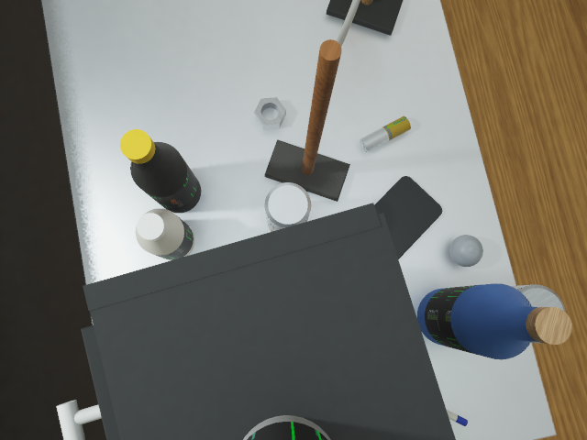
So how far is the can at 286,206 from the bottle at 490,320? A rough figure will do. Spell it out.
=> Two hundred forty-five millimetres.
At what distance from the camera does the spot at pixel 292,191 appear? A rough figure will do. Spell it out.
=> Six hundred thirty-one millimetres.
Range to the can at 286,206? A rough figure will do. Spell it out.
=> Six hundred twenty-eight millimetres.
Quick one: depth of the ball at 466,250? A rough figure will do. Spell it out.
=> Seven hundred eighteen millimetres.
